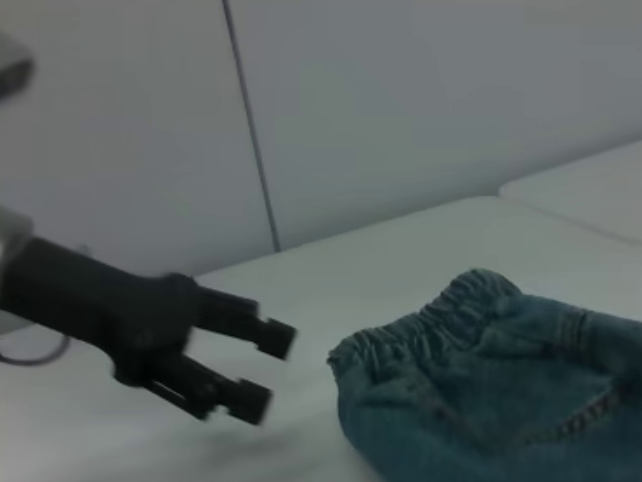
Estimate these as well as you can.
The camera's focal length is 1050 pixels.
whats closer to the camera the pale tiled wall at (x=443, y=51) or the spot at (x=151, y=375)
The spot at (x=151, y=375).
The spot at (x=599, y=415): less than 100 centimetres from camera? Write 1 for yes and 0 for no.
1
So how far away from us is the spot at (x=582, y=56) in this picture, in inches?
35.8 inches.
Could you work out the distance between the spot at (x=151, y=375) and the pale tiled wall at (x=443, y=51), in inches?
18.4 inches.
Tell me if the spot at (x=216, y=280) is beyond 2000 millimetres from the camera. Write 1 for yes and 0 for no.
0
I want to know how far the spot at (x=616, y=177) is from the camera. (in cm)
87.7 centimetres.
